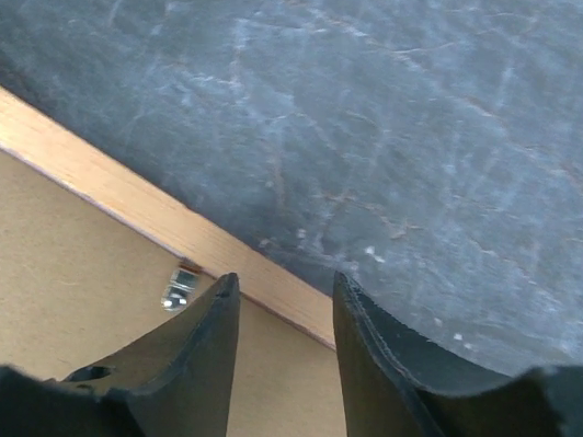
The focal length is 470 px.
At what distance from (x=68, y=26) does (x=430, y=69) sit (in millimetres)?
143

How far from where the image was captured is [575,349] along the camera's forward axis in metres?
0.237

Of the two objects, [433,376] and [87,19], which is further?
[87,19]

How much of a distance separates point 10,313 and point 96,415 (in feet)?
0.410

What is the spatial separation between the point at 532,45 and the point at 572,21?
0.029m

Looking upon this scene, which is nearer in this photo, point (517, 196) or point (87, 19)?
point (87, 19)

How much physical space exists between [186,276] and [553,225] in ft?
0.586

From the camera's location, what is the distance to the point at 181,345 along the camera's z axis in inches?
3.43

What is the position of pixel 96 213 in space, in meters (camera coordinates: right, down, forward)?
(-0.064, -0.002, 0.155)

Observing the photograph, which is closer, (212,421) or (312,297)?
(212,421)

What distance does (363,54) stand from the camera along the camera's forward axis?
0.196 meters

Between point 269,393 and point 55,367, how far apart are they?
7.5 centimetres

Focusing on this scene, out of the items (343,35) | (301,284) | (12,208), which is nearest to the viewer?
(12,208)

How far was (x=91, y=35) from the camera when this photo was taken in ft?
0.533

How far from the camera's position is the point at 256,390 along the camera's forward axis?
0.174 meters

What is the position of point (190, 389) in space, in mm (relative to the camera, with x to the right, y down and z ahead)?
(-16, 28, 76)

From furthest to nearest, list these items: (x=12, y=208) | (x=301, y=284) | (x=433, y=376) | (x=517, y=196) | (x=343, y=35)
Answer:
(x=517, y=196)
(x=343, y=35)
(x=301, y=284)
(x=12, y=208)
(x=433, y=376)

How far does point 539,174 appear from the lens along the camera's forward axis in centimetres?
22.7

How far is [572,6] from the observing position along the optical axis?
0.764ft

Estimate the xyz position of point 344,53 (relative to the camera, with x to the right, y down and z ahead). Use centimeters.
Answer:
(2.2, -6.7, 19.4)

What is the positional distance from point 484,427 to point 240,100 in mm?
156

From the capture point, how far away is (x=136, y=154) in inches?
6.60

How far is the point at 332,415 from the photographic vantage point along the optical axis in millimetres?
180
